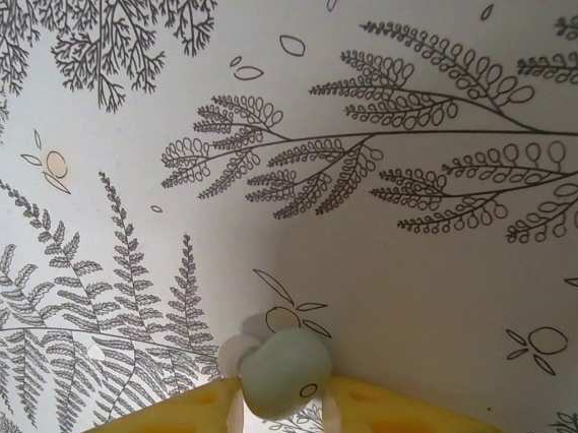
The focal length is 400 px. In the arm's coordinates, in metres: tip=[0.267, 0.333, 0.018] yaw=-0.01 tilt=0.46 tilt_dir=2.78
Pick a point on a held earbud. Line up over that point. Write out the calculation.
Held earbud: pixel (285, 370)
Where the gripper would land: (283, 394)
Offset right in the picture: about 0.002 m
Offset up in the picture: about 0.010 m
Picture right, in the arm's axes = (cos(yaw), sin(yaw)) = (cos(-0.01), sin(-0.01)) = (1.000, -0.010)
Picture up, in the arm's axes = (-sin(yaw), cos(yaw)) = (0.010, 1.000)
Move = offset right * picture right + offset up * picture up = 0.002 * (1.000, -0.010) + 0.010 * (0.010, 1.000) = (0.002, 0.010) m
Goal = tip + move = (0.267, 0.333) + (0.002, 0.010) = (0.269, 0.343) m
Length of the move = sqrt(0.002^2 + 0.010^2) = 0.010 m
Lined up before the move (within 0.02 m)? 0.010 < 0.02, so yes
